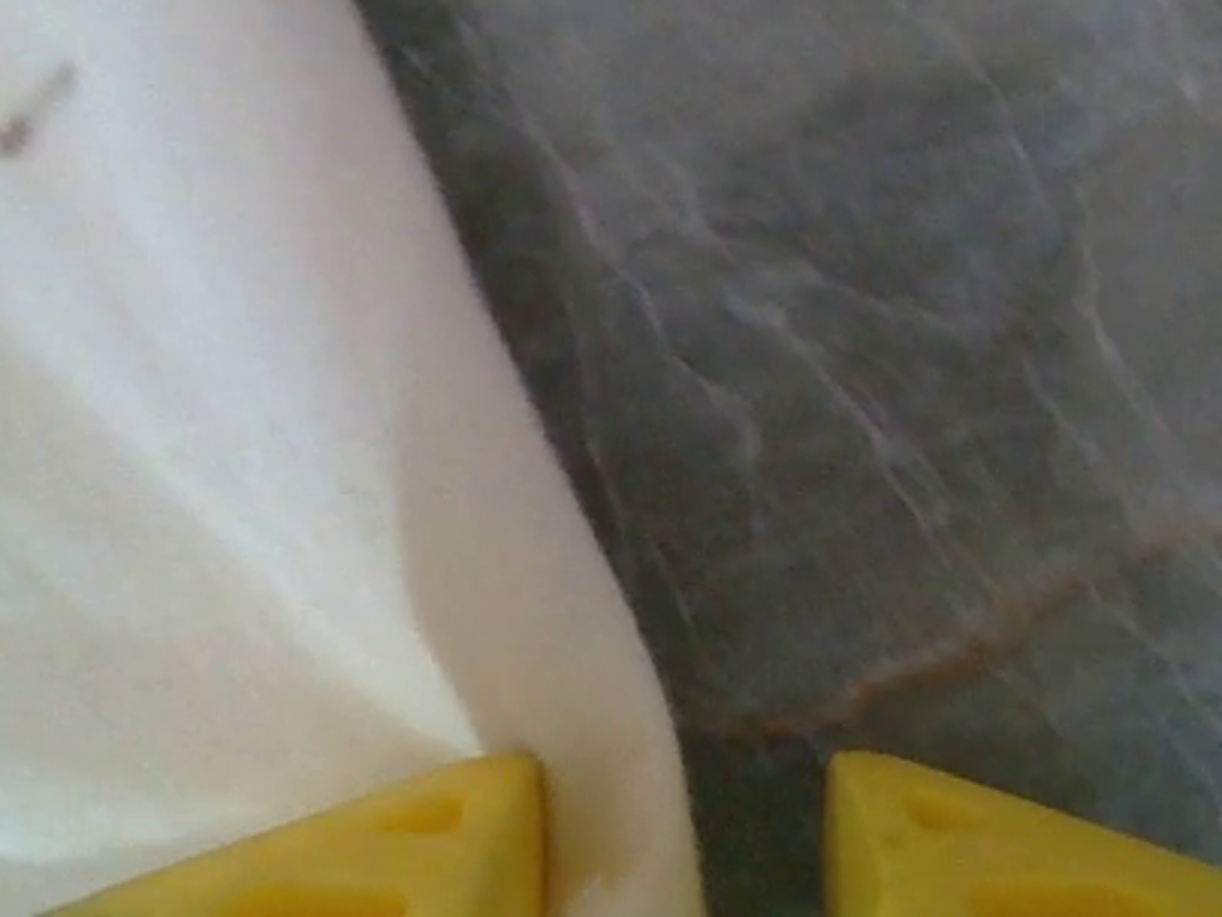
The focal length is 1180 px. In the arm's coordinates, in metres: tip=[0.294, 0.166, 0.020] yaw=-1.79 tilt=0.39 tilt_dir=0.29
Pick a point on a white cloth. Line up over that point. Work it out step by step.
White cloth: at (146, 526)
Where the gripper would land: (692, 801)
Offset right in the picture: about -0.047 m
Offset up in the picture: about 0.020 m
Picture right, in the arm's axes = (cos(yaw), sin(yaw)) = (cos(-1.79), sin(-1.79)) = (-0.217, -0.976)
Picture up, in the arm's axes = (-sin(yaw), cos(yaw)) = (0.976, -0.217)
Move = offset right * picture right + offset up * picture up = -0.047 * (-0.217, -0.976) + 0.020 * (0.976, -0.217) = (0.030, 0.042) m
Goal = tip + move = (0.294, 0.166) + (0.030, 0.042) = (0.324, 0.208) m
Length of the move = sqrt(0.030^2 + 0.042^2) = 0.052 m
Lined up before the move (within 0.02 m)? 0.052 >= 0.02, so no
